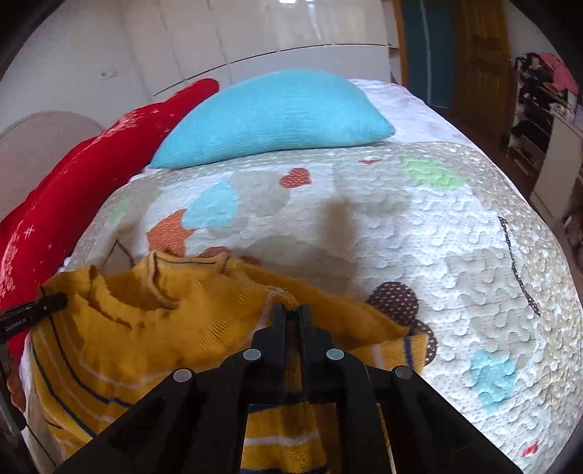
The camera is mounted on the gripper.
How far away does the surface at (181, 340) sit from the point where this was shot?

14.9cm

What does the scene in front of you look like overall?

You are looking over a bed with a pale quilted cover decorated with hearts, and pillows at its far end. A crumpled striped cloth lies across the near side of the bed, by your gripper. Behind the bed is a pale headboard, with shelves holding items at the right.

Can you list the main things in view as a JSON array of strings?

["light blue pillow", "red pillow", "white heart-patterned bed cover", "mustard-yellow striped cloth", "black gripper fingers"]

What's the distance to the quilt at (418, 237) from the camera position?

19.3cm

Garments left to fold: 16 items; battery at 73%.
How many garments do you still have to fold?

I still have 16 garments to fold.

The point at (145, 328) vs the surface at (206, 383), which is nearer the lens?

The surface at (206, 383)

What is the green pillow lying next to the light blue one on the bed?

The pillow next to the light blue one is red, not green.

